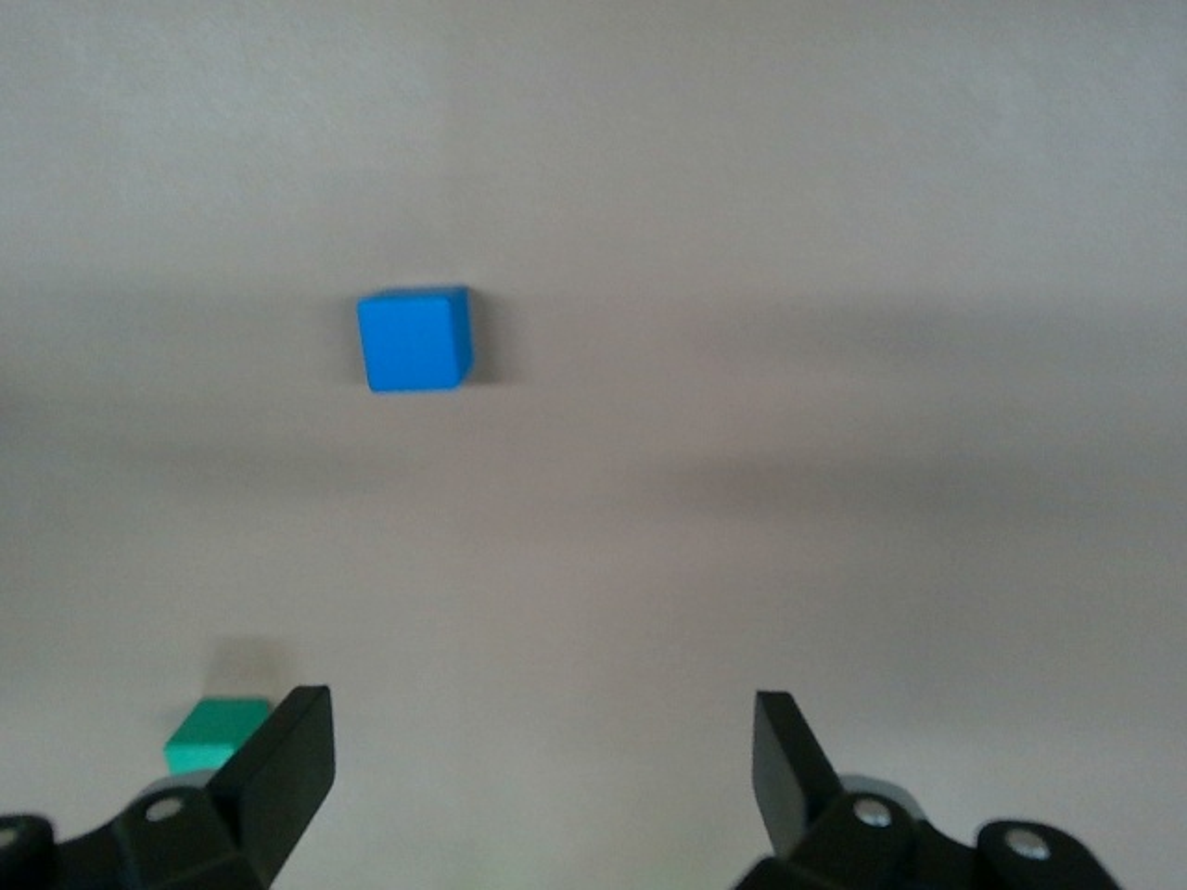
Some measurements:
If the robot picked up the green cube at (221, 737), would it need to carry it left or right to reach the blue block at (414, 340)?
right
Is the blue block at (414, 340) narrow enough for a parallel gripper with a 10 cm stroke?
yes
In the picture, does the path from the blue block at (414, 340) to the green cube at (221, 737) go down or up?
down
